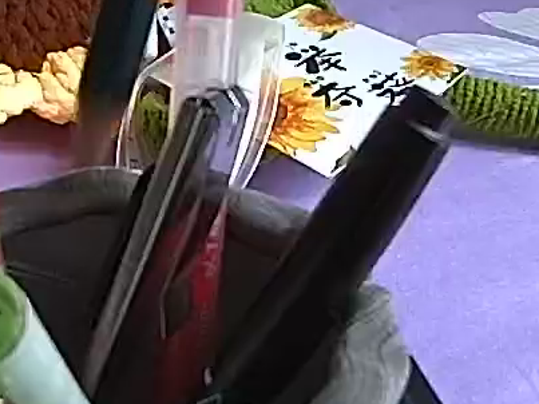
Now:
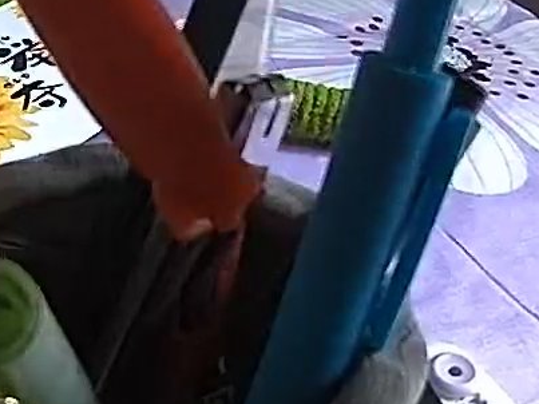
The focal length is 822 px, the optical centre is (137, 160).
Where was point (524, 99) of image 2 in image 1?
out of view
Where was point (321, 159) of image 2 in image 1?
out of view
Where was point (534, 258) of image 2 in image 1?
out of view
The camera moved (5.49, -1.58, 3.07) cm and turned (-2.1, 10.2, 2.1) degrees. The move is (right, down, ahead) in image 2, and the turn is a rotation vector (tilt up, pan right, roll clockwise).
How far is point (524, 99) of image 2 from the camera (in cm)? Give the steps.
Match in image 1: out of view, so can't triangulate
Depth by eye ≈ 36.4 cm
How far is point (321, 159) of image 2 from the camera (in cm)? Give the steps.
Match in image 1: out of view, so can't triangulate
Depth by eye ≈ 31.2 cm
